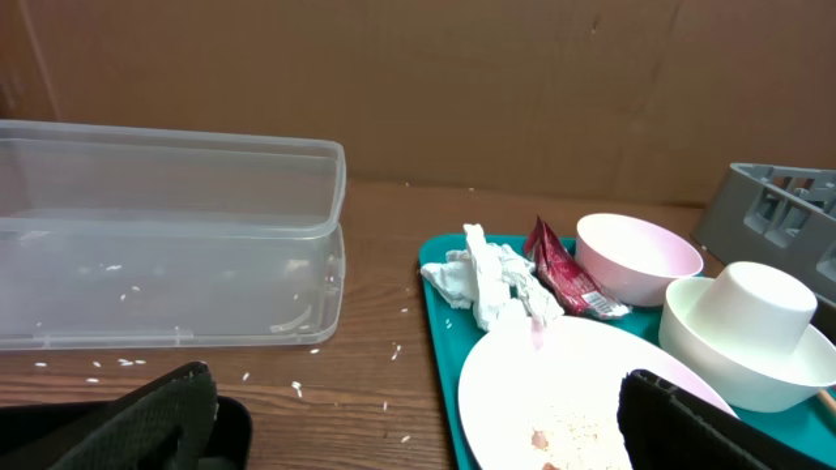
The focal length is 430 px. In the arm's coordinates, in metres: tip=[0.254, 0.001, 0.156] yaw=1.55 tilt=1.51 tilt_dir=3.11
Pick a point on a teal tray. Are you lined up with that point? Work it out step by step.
Teal tray: pixel (802, 426)
Where the gripper would land if it went straight down: below the image
Error right in the image ≈ 0.302 m
Error up in the image ≈ 0.134 m
Image right, in the arm's axes = (cos(yaw), sin(yaw)) = (cos(1.55), sin(1.55)) = (0.021, 1.000)
Image up, in the arm's axes = (-sin(yaw), cos(yaw)) = (-1.000, 0.021)
Move = error right × image right + error up × image up = 0.302 × (0.021, 1.000) + 0.134 × (-1.000, 0.021) = (-0.128, 0.305) m
Target = tip + move = (0.254, 0.001) + (-0.128, 0.305) = (0.126, 0.306) m
Length of the move = √((-0.128)² + 0.305²) = 0.331 m
Lined up (within 0.02 m)? 0.331 ≥ 0.02, so no
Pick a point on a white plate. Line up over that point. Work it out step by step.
White plate: pixel (591, 354)
Where the gripper would land if it went straight down: below the image
Error right in the image ≈ 0.149 m
Error up in the image ≈ 0.170 m
Image right, in the arm's axes = (cos(yaw), sin(yaw)) = (cos(1.55), sin(1.55)) = (0.021, 1.000)
Image up, in the arm's axes = (-sin(yaw), cos(yaw)) = (-1.000, 0.021)
Move = error right × image right + error up × image up = 0.149 × (0.021, 1.000) + 0.170 × (-1.000, 0.021) = (-0.167, 0.153) m
Target = tip + move = (0.254, 0.001) + (-0.167, 0.153) = (0.087, 0.154) m
Length of the move = √((-0.167)² + 0.153²) = 0.226 m
Lined up already (within 0.02 m)? 0.226 ≥ 0.02, so no
